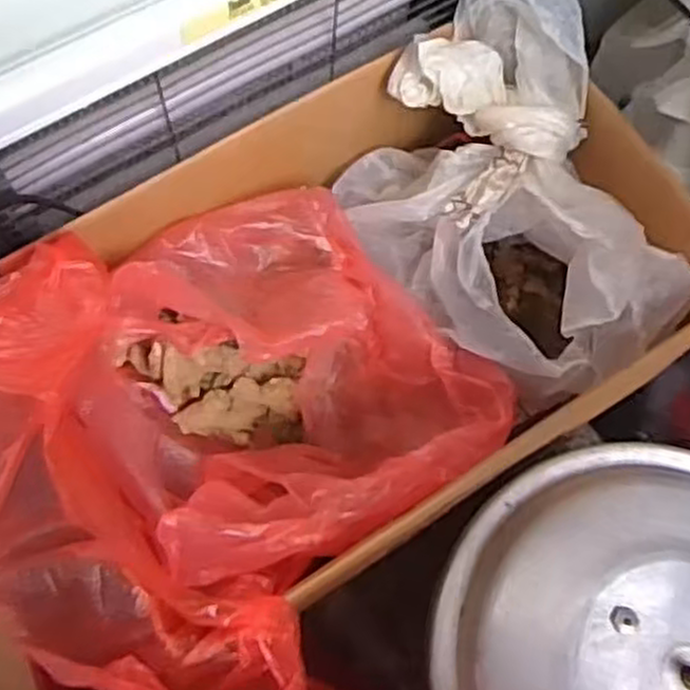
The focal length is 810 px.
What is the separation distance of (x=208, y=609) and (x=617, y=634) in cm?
21.6

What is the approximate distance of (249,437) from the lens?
0.490 meters

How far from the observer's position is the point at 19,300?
37.4 centimetres

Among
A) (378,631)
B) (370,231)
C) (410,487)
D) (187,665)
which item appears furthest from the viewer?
(378,631)

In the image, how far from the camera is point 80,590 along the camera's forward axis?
0.364 m

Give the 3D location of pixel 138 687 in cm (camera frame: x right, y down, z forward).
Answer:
(-9.4, 15.5, 36.3)

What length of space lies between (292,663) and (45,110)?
0.267m

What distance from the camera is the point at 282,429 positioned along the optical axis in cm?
49.8

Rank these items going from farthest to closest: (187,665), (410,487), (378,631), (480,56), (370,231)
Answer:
1. (378,631)
2. (370,231)
3. (480,56)
4. (410,487)
5. (187,665)

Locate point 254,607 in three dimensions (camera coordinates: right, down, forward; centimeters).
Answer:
(-4.2, 11.7, 36.0)

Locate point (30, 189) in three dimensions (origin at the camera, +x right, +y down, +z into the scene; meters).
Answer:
(-0.162, -0.080, 0.403)

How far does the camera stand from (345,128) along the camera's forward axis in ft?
1.655

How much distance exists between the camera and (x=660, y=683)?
1.377 ft

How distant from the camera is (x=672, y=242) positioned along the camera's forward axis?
0.462 m

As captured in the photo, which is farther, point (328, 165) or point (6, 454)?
point (328, 165)

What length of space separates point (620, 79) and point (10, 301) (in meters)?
0.491

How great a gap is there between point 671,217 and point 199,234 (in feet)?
0.877

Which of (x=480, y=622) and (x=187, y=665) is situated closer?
(x=187, y=665)

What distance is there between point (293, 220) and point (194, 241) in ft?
0.198

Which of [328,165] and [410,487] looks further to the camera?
[328,165]

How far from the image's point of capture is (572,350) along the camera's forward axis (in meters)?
0.468

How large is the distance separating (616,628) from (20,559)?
0.983ft

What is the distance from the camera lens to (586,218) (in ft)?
1.415
